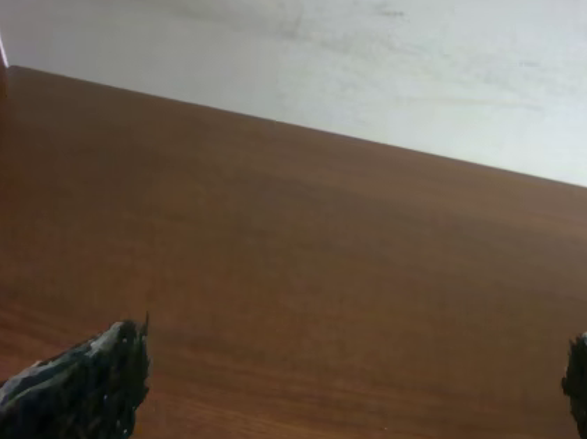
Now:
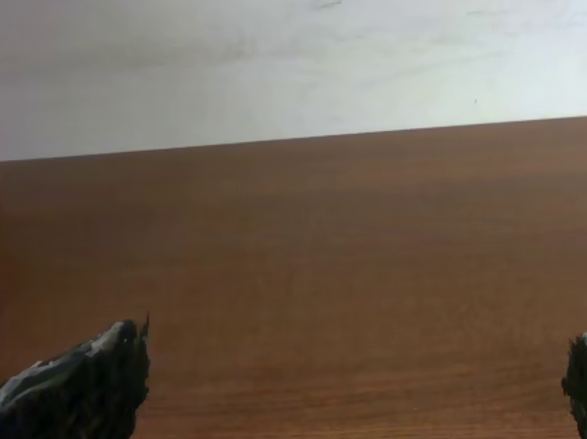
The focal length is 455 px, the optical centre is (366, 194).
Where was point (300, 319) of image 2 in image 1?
[291, 310]
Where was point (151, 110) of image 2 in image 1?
[187, 62]
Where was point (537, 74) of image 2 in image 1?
[566, 137]
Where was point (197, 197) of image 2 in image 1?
[211, 159]
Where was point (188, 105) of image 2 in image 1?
[225, 67]
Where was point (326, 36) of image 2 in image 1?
[379, 43]
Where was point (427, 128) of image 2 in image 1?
[447, 158]
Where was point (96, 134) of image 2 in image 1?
[126, 68]
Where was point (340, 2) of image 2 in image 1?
[403, 14]
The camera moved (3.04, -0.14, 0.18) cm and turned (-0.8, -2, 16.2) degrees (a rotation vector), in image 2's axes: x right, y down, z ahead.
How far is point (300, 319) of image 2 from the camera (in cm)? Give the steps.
In image 1: (291, 310)
Lens distortion: small
With the camera's turn undone = (291, 310) rotated by (0.8, 2, -16.2) degrees = (341, 317)
Disparity in x = 341 − 300 = 41 px
Pixels from centre = 341 − 366 = -25 px
Depth = (focal length × move right − pixels from centre × move ahead) / disparity = (455 × 3.04 − (-25) × 0.18) / 41 = (1383.2 − (-4.5)) / 41 = 1387.7 / 41 = 33.8 cm
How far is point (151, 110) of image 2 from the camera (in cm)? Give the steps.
In image 1: (187, 62)
Lens distortion: small
With the camera's turn undone = (187, 62) rotated by (0.8, 2, -16.2) degrees = (174, 110)
Disparity in x = 174 − 151 = 23 px
Pixels from centre = 174 − 366 = -192 px
Depth = (focal length × move right − pixels from centre × move ahead) / disparity = (455 × 3.04 − (-192) × 0.18) / 23 = (1383.2 − (-34.56)) / 23 = 1417.76 / 23 = 61.6 cm
